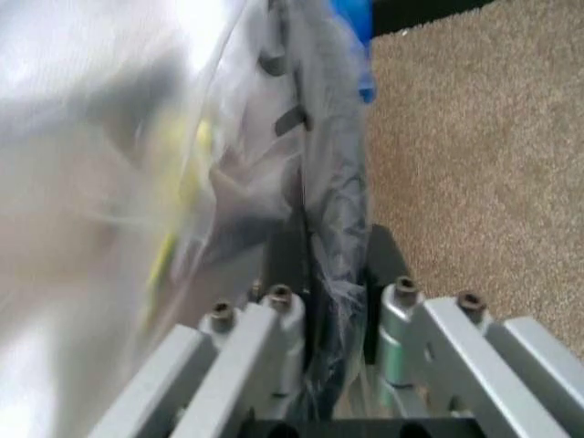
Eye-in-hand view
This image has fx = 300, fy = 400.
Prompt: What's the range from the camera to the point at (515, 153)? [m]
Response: About 0.305 metres.

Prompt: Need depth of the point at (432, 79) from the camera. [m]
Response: Maybe 0.354 metres.

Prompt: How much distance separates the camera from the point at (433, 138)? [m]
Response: I'd say 0.337 metres.

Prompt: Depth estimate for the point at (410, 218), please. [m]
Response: Estimated at 0.323 metres.

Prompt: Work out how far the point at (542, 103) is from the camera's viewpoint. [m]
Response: Its depth is about 0.308 metres.

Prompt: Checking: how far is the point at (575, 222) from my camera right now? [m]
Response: Estimated at 0.274 metres.

